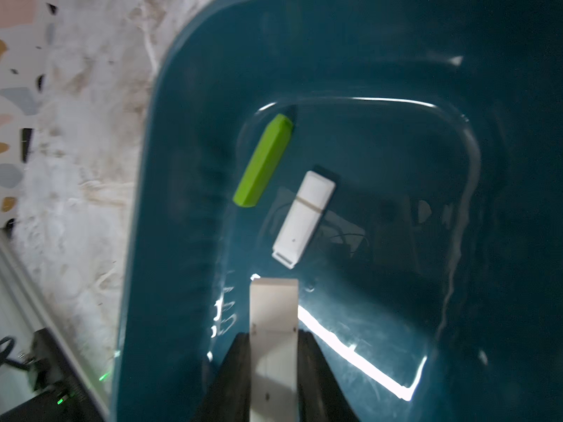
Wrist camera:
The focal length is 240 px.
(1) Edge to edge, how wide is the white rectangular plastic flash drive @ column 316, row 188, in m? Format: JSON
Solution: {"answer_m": 0.018}
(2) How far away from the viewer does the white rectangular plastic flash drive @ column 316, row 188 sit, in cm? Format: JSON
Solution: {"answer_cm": 13.5}
